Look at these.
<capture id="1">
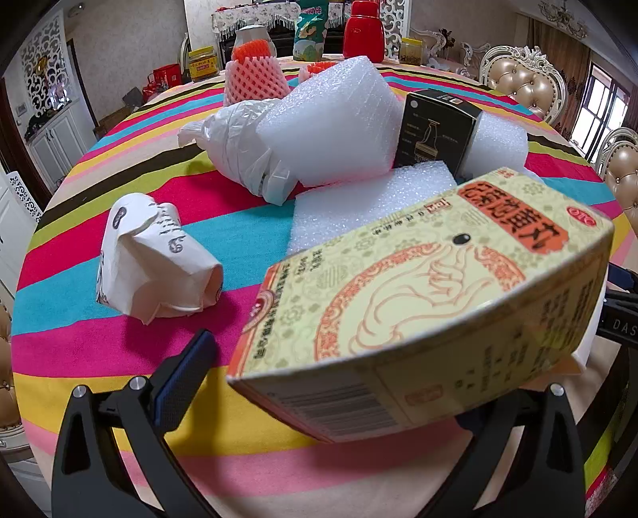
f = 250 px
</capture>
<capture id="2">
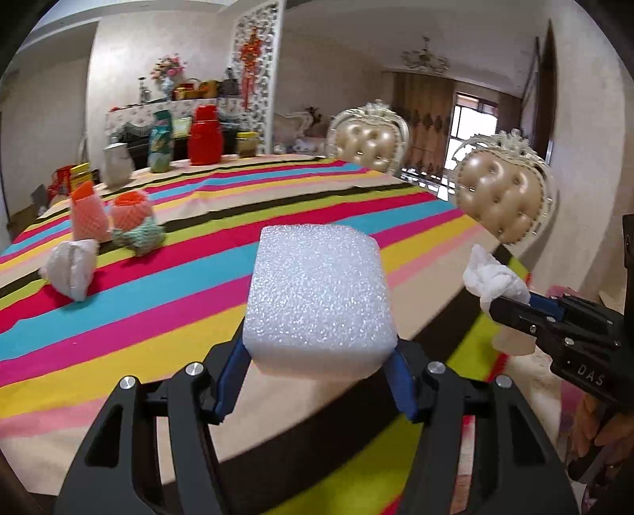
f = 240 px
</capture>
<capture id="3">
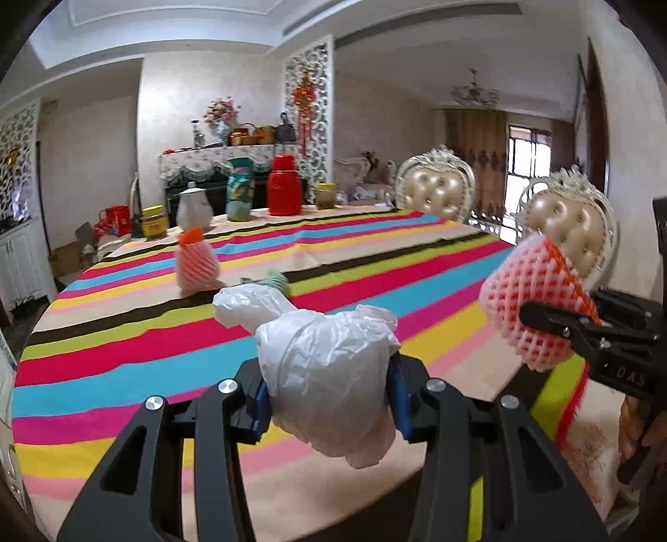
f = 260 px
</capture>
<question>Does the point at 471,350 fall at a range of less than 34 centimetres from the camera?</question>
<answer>yes</answer>
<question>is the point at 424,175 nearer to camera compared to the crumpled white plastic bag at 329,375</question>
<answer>no</answer>
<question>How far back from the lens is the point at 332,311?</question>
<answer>Maybe 35.9 centimetres.</answer>
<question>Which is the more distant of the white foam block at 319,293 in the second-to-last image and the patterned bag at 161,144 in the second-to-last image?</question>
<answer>the patterned bag</answer>
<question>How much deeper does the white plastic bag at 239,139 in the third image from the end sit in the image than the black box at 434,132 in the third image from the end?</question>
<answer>Around 3.2 centimetres, I think.</answer>
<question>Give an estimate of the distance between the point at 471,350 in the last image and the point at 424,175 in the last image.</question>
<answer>Best guess: 139.1 centimetres.</answer>
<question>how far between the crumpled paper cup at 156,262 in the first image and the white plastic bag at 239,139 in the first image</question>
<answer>Somewhere around 9.4 centimetres.</answer>
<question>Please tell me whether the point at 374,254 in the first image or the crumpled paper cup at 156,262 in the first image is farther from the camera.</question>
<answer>The crumpled paper cup at 156,262 in the first image is more distant.</answer>
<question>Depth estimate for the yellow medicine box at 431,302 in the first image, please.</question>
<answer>I'd say 4.3 centimetres.</answer>
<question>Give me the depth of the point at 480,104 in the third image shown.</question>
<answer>Close to 286.7 centimetres.</answer>
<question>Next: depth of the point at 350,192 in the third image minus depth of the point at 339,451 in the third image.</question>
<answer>325.9 centimetres, approximately.</answer>
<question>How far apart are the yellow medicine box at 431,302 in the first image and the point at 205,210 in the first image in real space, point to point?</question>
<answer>Roughly 17.5 centimetres in a straight line.</answer>
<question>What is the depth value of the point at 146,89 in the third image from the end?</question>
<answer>Roughly 202.6 centimetres from the viewpoint.</answer>
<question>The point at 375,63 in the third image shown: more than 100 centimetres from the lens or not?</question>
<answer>yes</answer>
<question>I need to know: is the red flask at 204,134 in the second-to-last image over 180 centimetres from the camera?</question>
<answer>no</answer>
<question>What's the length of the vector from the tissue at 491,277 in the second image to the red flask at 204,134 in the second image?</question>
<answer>I get 93.9 centimetres.</answer>
